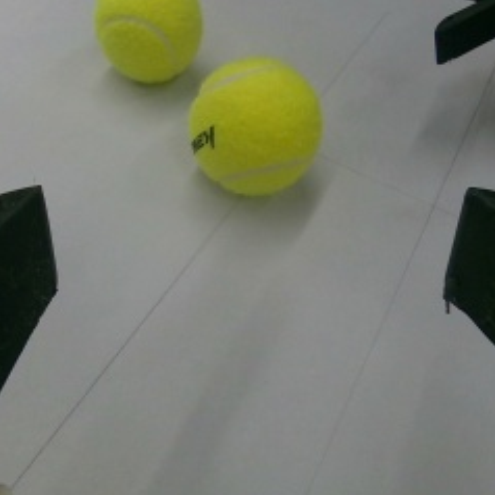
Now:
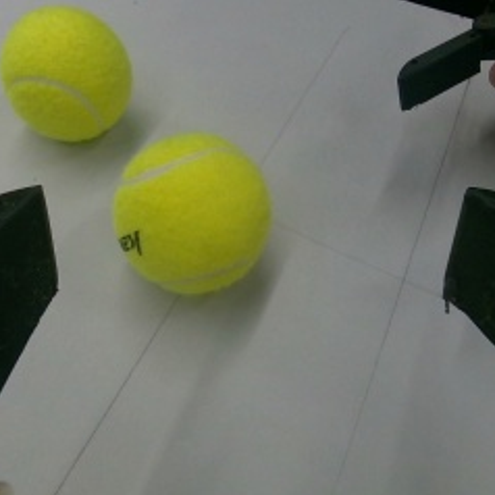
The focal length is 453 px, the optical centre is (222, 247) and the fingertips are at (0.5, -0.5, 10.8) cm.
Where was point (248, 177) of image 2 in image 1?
[307, 89]
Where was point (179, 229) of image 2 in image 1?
[249, 122]
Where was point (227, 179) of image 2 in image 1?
[289, 88]
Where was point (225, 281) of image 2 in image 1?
[280, 182]
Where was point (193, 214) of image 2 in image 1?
[261, 110]
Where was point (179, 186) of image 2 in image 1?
[251, 88]
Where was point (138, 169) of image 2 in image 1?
[217, 78]
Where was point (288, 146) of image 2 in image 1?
[333, 99]
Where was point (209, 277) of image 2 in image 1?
[269, 170]
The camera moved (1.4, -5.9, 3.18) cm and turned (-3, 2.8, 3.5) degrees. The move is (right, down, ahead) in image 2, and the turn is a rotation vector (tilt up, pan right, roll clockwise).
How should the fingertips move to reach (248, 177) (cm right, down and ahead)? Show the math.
Match in image 1: (307, 89)
Lens distortion: small
With the camera's turn undone = (307, 89) rotated by (3, -2.8, -3.5) degrees = (275, 59)
Shift in y = 59 - 177 = -118 px
Pixels from centre = 59 - 247 = -188 px
Depth = (focal length × move down - pixels from centre × move ahead) / shift = (453 × (-5.9) - (-188) × 3.18) / (-118) = (-2672.7 - (-597.84)) / (-118) = -2074.86 / (-118) = 17.6 cm
Right of the camera = (x - centre x) × depth / focal length = (248 - 222) × 17.6 / 453 = 1.0 cm
Down from the camera = (y - centre y) × depth / focal length = (177 - 247) × 17.6 / 453 = -2.7 cm
From the fingertips = (right, down, depth) - fingertips = (1.0, -2.7, 17.6) - (0.5, -0.5, 10.8) = (0.5, -2.2, 6.8) cm
Between the fingers? no
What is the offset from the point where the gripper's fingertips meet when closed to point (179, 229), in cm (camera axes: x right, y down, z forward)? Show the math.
Match in image 1: (249, 122)
Lens distortion: small
With the camera's turn undone = (249, 122) rotated by (3, -2.8, -3.5) degrees = (219, 96)
Shift in y = 96 - 229 = -133 px
Pixels from centre = 96 - 247 = -151 px
Depth = (focal length × move down - pixels from centre × move ahead) / shift = (453 × (-5.9) - (-151) × 3.18) / (-133) = (-2672.7 - (-480.18)) / (-133) = -2192.52 / (-133) = 16.5 cm
Right of the camera = (x - centre x) × depth / focal length = (179 - 222) × 16.5 / 453 = -1.6 cm
Down from the camera = (y - centre y) × depth / focal length = (229 - 247) × 16.5 / 453 = -0.7 cm
From the fingertips = (right, down, depth) - fingertips = (-1.6, -0.7, 16.5) - (0.5, -0.5, 10.8) = (-2.1, -0.2, 5.7) cm
Between the fingers? no
